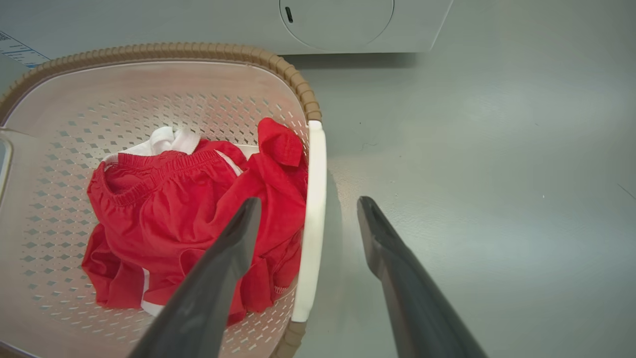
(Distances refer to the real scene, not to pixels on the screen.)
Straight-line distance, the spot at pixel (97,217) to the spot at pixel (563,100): 55.0 cm.
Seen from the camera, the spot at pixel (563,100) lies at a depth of 28.0 cm.
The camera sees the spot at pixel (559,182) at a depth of 26.5 cm.
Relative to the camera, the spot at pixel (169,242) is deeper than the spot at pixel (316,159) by 10.2 cm.
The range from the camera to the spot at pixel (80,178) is 26.0 cm.
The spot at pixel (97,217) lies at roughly 26.3 cm from the camera.
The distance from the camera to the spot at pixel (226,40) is 27.9 cm.
